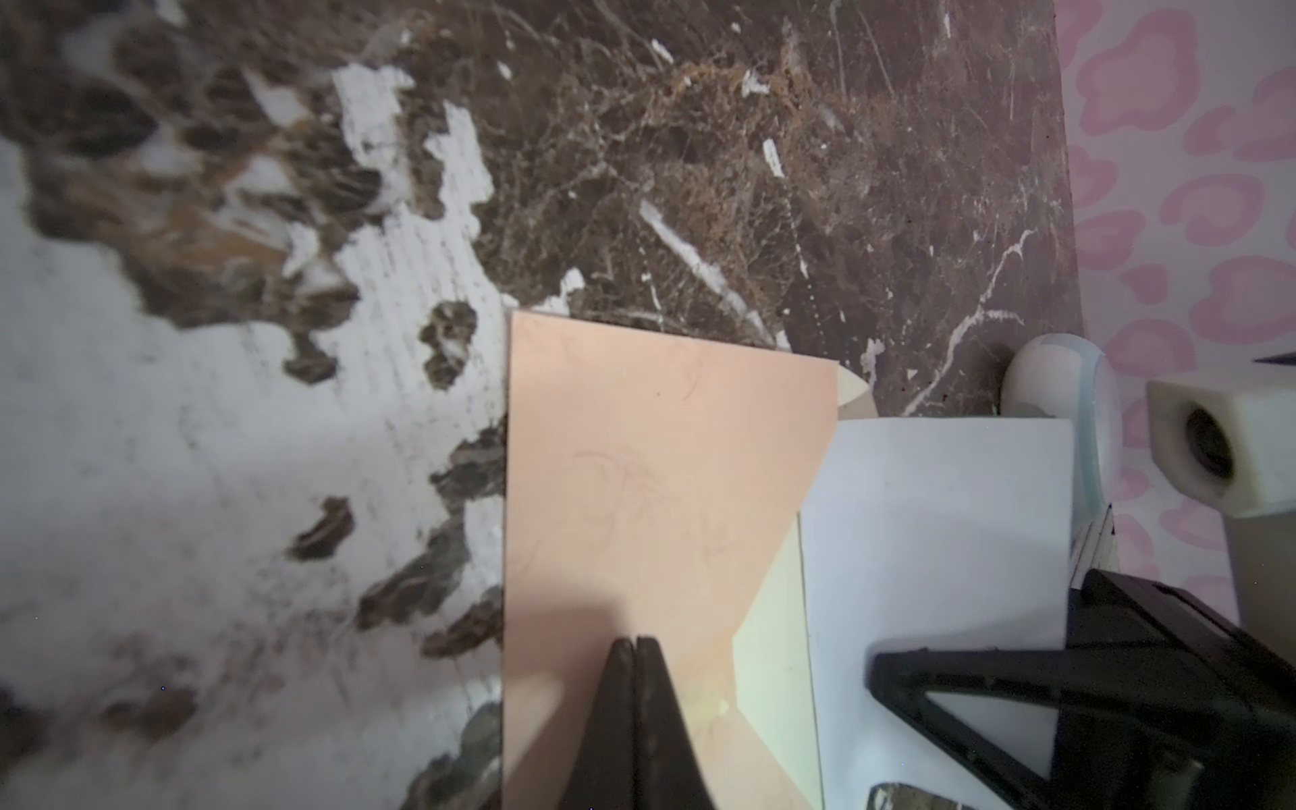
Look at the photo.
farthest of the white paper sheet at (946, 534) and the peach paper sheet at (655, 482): white paper sheet
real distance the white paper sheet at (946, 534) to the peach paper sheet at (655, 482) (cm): 10.5
